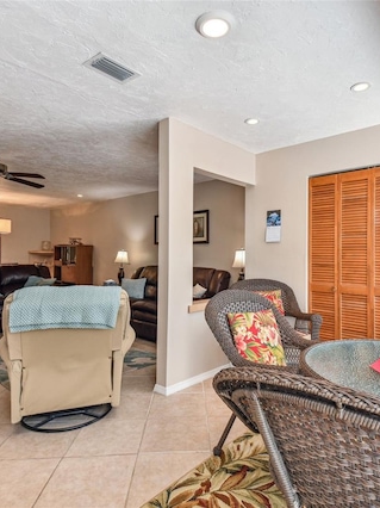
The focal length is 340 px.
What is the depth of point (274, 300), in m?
3.521
